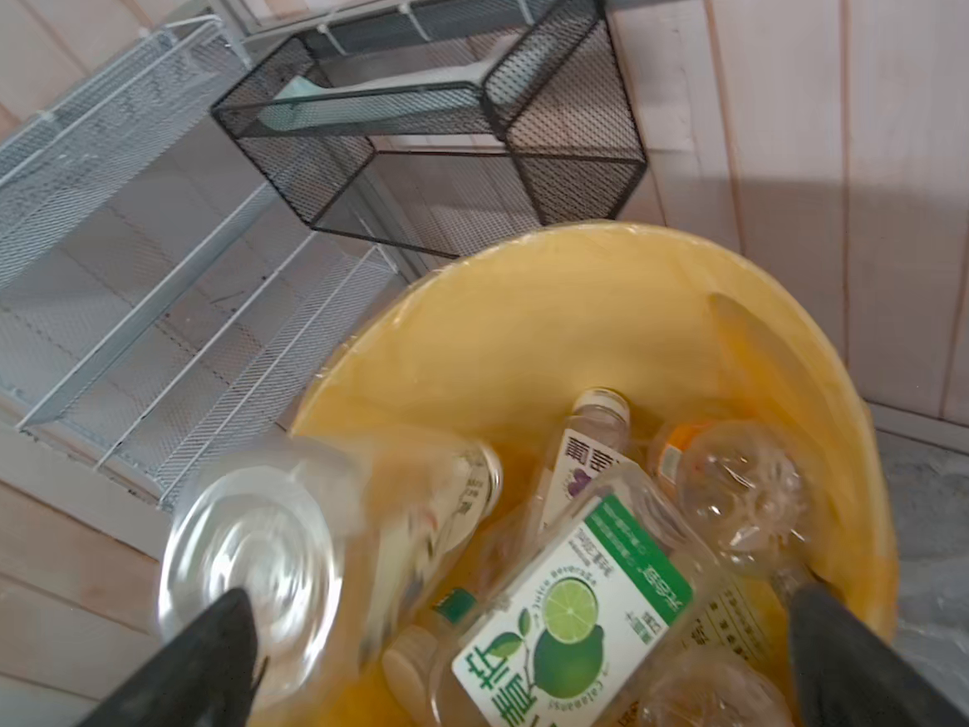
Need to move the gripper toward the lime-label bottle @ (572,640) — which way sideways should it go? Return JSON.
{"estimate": "right"}

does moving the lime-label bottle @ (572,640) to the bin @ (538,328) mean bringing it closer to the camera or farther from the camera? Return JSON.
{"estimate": "farther"}

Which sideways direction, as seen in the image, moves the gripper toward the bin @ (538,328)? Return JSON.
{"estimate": "right"}

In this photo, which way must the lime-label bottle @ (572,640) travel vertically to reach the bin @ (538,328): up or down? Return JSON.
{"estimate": "up"}

